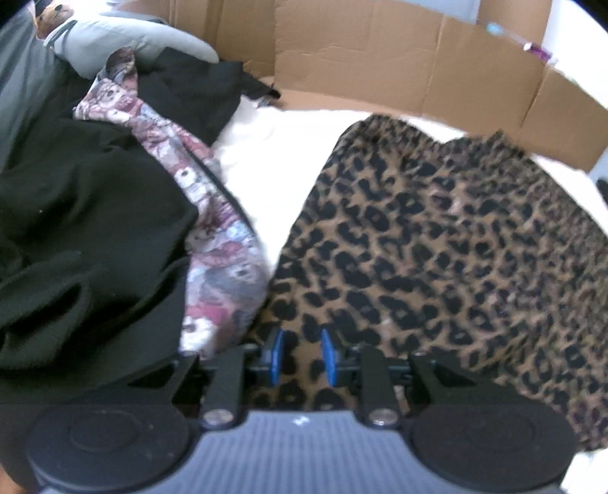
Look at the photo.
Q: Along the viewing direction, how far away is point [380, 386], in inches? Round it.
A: Roughly 3 in from the viewpoint.
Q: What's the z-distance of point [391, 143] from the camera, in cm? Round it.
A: 29 cm.
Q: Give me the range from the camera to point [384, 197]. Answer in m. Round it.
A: Depth: 0.25 m.
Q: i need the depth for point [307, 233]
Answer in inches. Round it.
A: Roughly 9 in.
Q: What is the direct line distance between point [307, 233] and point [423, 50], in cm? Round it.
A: roughly 40 cm
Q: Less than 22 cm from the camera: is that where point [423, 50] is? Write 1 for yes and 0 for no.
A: 0
